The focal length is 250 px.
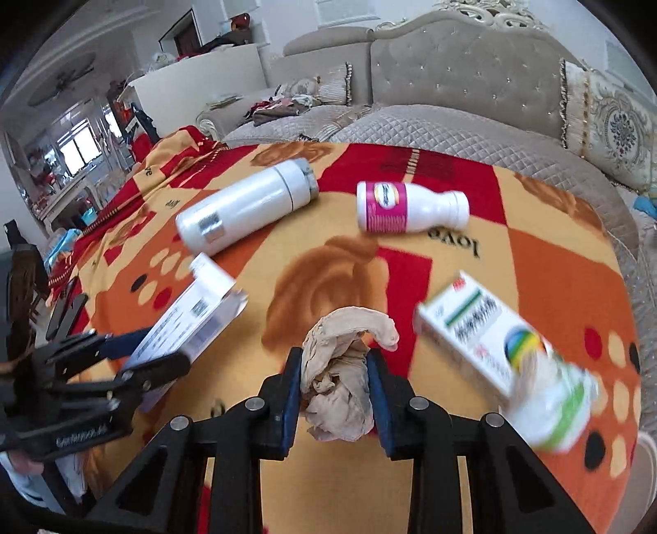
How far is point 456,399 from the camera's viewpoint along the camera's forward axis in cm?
14.0

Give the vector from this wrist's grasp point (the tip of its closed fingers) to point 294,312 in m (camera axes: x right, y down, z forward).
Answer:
(-0.031, -0.020, 0.078)

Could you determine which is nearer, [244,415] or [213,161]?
[244,415]

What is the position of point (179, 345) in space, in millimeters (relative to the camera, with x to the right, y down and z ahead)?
(-102, 36, 146)

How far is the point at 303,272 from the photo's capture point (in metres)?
0.23

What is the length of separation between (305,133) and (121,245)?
910mm

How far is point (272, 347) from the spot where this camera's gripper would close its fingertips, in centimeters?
7.7

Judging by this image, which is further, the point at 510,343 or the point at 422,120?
the point at 422,120

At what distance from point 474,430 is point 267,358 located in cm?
15.4

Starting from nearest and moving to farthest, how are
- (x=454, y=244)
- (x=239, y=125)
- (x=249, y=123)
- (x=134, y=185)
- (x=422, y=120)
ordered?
(x=454, y=244) → (x=134, y=185) → (x=422, y=120) → (x=249, y=123) → (x=239, y=125)

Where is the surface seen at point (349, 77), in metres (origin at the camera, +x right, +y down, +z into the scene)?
(0.115, -1.320, 1.140)

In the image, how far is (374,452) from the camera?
0.429 feet

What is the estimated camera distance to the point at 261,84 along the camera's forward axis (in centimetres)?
155.4

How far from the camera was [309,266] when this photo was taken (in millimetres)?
238

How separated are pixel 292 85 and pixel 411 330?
185.2 centimetres

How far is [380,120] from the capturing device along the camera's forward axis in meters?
0.87

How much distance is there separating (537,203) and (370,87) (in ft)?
4.84

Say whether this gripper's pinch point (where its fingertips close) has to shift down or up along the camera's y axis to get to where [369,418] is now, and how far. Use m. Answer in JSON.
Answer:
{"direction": "down", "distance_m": 0.020}

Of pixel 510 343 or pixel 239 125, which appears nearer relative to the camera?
pixel 510 343

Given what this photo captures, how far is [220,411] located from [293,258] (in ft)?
0.52

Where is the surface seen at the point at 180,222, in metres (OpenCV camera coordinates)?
(-0.163, -0.076, 0.232)

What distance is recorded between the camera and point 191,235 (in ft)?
0.77

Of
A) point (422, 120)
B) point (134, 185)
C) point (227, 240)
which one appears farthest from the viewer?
point (422, 120)

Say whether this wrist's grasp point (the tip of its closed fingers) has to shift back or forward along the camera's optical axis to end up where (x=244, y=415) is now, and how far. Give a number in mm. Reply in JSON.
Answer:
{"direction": "back", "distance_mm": 60}

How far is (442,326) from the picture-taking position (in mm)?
146

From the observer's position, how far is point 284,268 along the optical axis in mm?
242

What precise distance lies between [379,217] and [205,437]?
0.21 metres
